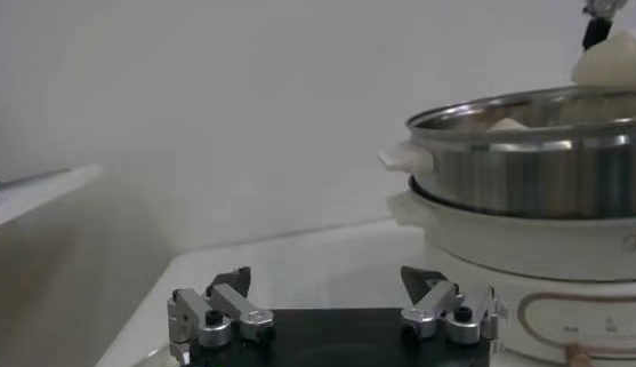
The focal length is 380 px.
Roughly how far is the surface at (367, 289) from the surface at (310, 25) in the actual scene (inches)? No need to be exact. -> Roughly 18in.
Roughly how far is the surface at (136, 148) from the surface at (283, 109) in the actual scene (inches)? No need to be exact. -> Roughly 11in.
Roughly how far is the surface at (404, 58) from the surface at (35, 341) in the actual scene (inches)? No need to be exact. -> Roughly 38in.
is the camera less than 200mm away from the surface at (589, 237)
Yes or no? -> No.
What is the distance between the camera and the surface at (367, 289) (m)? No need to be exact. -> Around 0.52m.
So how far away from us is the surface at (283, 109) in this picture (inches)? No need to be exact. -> The depth is 27in.
